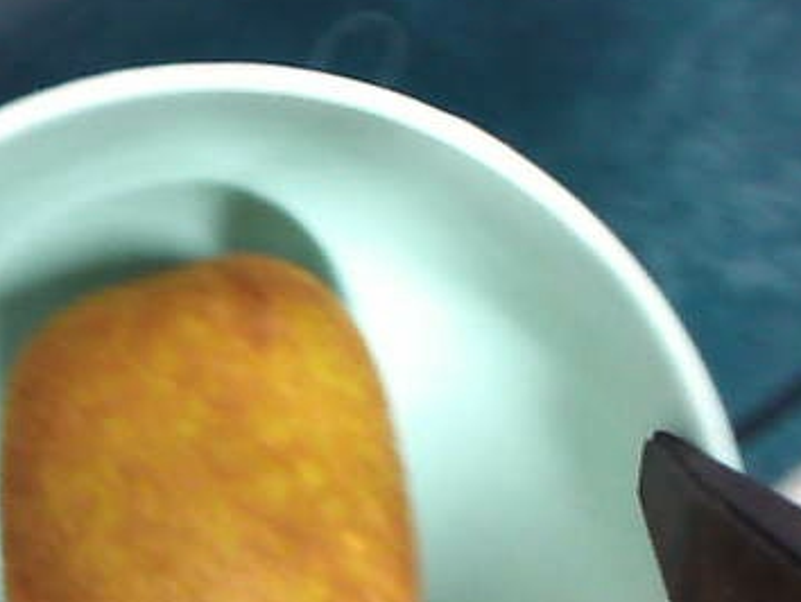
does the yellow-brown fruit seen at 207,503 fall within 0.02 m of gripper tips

Yep

